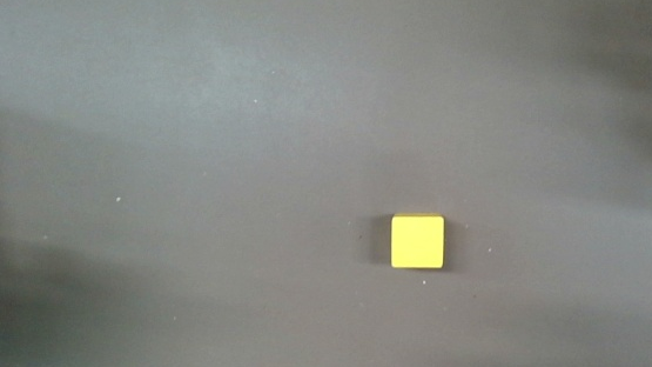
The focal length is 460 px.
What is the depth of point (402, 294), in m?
0.497
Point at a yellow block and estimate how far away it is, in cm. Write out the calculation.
Position in the image: (416, 232)
Endpoints: (417, 214), (417, 267)
Span in the image = 267 - 214 = 53 px
Actual span ≈ 5.1 cm
Depth = focal length × actual span / span in the image = 460 × 5.1 / 53 = 44.3 cm
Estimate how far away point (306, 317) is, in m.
0.510
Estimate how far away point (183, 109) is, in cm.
48.2
